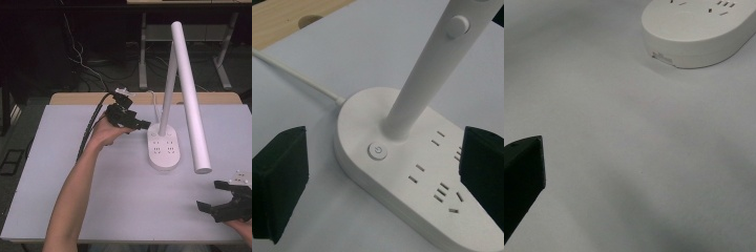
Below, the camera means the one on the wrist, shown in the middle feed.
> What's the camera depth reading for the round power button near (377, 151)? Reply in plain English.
From where the picture was taken, the round power button near (377, 151) is about 18.6 centimeters away.
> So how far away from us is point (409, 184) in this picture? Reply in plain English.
The depth of point (409, 184) is 18.1 centimeters.
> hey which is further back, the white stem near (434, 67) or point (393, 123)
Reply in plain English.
Out of the white stem near (434, 67) and point (393, 123), the one further from the camera is point (393, 123).
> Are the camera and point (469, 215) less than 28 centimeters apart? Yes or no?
Yes.
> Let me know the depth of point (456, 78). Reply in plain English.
The camera depth at point (456, 78) is 31.1 centimeters.
